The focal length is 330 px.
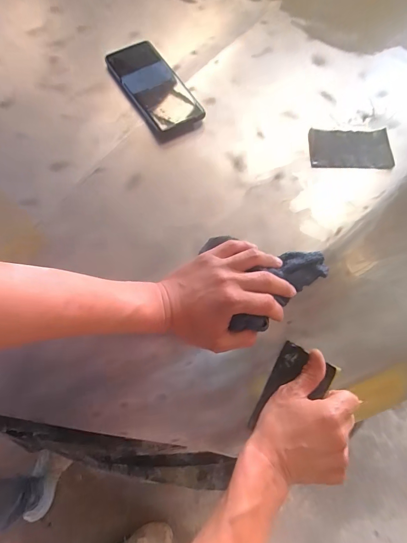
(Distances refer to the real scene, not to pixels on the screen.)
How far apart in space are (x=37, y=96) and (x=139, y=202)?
232mm

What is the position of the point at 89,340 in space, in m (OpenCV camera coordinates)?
(-0.137, 0.083, 0.399)

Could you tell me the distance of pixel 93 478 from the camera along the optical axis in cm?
127.3

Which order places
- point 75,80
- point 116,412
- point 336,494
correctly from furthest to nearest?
1. point 336,494
2. point 75,80
3. point 116,412

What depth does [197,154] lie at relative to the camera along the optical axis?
471mm

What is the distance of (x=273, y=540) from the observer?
120.6cm

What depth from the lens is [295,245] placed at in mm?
436

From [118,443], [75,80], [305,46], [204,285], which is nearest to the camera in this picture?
[204,285]

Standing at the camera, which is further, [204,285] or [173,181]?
[173,181]

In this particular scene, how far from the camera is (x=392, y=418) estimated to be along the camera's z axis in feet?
4.372

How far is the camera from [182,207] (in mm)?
444

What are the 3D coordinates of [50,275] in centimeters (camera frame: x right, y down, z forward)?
(-13.5, 0.4, 29.3)

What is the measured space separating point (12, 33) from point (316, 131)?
505 millimetres

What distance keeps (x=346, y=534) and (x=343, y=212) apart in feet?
4.247

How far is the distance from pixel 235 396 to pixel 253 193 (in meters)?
0.268

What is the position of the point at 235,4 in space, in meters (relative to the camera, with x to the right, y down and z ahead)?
(0.059, -0.484, 0.603)

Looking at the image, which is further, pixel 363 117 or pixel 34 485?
pixel 34 485

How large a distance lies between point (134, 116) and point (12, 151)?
0.173 meters

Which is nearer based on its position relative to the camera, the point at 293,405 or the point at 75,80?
the point at 293,405

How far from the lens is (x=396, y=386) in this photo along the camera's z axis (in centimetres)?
43.8

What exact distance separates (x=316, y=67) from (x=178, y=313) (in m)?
0.480

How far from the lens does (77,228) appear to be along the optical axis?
16.61 inches

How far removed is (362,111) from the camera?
1.727ft
